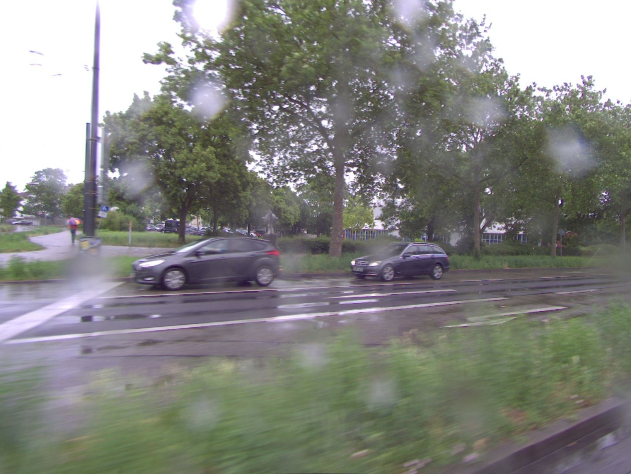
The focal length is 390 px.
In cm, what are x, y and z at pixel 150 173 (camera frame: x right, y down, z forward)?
(-1325, -494, 3164)

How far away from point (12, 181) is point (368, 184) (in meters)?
73.2

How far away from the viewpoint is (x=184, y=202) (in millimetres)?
35356

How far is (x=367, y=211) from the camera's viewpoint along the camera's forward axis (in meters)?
67.3

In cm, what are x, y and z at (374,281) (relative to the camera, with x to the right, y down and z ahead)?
(204, 146, 1328)

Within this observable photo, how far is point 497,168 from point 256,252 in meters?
22.3

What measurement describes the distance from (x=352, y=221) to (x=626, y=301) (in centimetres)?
5994

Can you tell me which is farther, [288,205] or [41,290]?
[288,205]

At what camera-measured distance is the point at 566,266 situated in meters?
29.3

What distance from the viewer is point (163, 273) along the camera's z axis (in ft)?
33.7

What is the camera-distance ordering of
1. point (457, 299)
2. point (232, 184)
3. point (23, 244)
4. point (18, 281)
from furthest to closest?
point (232, 184), point (23, 244), point (18, 281), point (457, 299)

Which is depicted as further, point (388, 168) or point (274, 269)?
point (388, 168)

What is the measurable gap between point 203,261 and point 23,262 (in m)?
5.55

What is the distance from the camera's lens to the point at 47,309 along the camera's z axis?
7.06 m

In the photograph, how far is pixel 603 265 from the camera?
34.0 meters

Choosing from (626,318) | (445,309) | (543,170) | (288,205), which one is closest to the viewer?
(626,318)

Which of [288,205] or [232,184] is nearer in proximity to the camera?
[232,184]

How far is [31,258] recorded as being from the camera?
11.6 m

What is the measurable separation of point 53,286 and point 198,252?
4.99 m

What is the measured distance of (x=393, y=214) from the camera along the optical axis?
43925 millimetres

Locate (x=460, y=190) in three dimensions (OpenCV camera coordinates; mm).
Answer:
(11271, -3448, 29849)

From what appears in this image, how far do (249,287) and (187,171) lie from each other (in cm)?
2093

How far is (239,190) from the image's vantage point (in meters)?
33.3
